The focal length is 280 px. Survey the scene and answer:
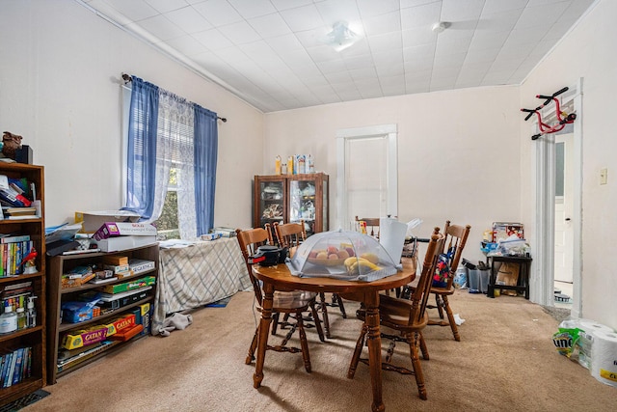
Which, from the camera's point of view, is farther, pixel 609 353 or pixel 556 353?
pixel 556 353

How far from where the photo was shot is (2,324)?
151cm

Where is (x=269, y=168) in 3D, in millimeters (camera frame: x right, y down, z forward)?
(-659, -634, 4758)

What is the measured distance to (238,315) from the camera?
8.96ft

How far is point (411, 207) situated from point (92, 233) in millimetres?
3682

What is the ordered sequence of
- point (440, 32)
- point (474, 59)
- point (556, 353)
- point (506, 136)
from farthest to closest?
point (506, 136), point (474, 59), point (440, 32), point (556, 353)

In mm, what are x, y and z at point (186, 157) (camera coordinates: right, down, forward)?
(-1352, -535, 3127)

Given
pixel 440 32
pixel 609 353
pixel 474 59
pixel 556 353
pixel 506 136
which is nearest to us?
pixel 609 353

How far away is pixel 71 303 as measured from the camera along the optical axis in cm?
191

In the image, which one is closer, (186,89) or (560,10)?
(560,10)

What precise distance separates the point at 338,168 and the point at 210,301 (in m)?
2.60

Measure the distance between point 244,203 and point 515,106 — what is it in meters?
3.90

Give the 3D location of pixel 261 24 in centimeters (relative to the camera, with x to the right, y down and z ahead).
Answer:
(-40, -156, 243)

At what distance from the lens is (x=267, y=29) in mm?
2496

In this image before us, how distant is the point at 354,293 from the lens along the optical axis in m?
1.44

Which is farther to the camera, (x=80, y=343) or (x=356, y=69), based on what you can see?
(x=356, y=69)

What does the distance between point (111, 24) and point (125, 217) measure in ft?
5.35

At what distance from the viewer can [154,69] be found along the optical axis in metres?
2.79

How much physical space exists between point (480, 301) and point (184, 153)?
12.1ft

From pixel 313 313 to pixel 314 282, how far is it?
85 cm

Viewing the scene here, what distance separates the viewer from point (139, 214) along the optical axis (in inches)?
97.0

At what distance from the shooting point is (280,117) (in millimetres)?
4707

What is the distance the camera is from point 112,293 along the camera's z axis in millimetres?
2027
